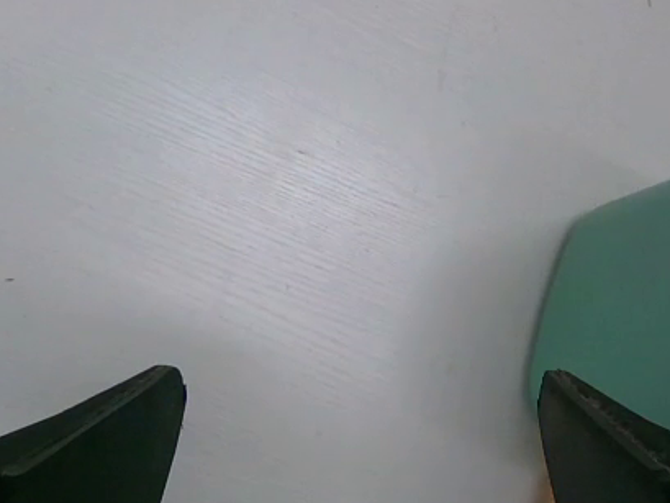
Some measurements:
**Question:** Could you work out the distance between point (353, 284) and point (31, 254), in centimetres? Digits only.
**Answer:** 18.6

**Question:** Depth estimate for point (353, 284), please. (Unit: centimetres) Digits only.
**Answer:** 41.3

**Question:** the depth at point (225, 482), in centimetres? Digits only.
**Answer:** 38.1

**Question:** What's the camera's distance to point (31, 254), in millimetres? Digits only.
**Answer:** 369

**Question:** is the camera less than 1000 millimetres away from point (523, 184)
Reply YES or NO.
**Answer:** YES

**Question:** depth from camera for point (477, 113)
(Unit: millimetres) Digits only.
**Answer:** 447

